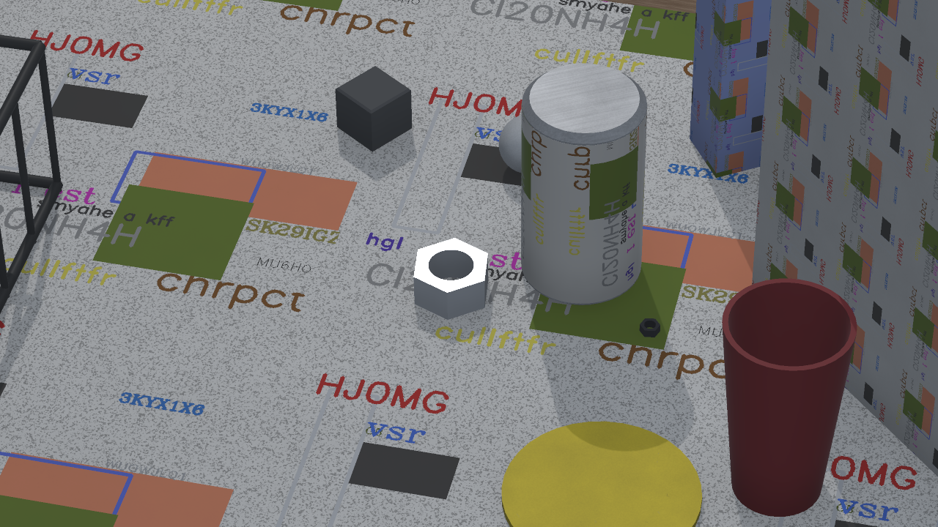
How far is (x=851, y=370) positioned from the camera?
5.518ft

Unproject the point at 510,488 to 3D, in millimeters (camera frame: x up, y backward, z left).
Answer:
(-115, -1637, -21)

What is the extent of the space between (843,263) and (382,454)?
0.257 meters

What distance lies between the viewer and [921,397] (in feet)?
5.347

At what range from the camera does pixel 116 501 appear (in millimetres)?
1639

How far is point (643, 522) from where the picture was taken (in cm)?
161.9

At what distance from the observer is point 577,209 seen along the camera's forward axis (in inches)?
66.65

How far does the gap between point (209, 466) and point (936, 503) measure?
37.3 cm

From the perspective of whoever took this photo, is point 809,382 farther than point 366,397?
No

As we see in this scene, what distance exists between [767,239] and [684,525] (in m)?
0.177

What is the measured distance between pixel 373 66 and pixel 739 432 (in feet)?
1.230

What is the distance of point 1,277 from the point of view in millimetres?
1742

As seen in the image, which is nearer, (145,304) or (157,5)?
(145,304)

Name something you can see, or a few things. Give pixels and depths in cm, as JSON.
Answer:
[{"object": "nut", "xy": [651, 324], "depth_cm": 172.9}, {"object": "block", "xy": [374, 108], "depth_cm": 182.2}]

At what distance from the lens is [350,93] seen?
6.012 ft

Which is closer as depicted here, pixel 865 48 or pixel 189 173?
pixel 865 48

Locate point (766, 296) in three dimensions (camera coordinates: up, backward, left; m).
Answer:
(-0.016, -1.593, -0.148)

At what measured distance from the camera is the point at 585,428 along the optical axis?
5.475ft
